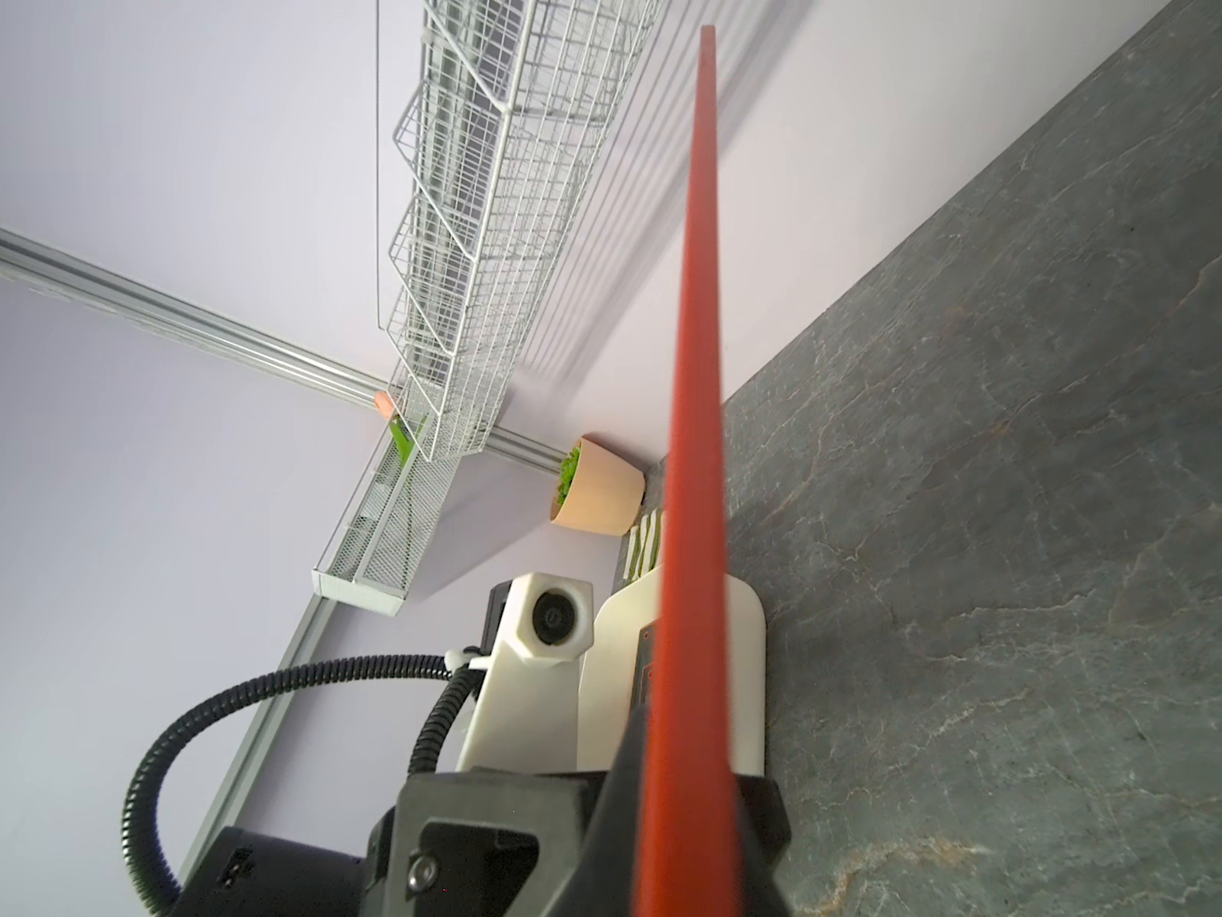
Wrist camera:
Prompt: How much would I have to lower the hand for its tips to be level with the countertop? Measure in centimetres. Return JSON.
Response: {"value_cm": 22.0}

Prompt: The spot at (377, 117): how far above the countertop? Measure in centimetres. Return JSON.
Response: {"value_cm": 44.1}

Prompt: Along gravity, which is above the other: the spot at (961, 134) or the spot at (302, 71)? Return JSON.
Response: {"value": "spot at (302, 71)"}

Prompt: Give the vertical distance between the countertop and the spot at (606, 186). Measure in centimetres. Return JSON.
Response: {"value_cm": 23.8}

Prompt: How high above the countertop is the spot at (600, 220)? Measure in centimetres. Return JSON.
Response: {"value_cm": 23.0}

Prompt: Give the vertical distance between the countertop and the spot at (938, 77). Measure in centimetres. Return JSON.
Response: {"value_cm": 7.3}

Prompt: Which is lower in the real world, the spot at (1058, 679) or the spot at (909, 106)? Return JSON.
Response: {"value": "spot at (1058, 679)"}

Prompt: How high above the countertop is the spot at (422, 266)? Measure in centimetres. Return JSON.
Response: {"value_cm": 37.4}

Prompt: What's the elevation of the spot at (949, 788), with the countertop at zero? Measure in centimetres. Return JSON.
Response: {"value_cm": 0.0}

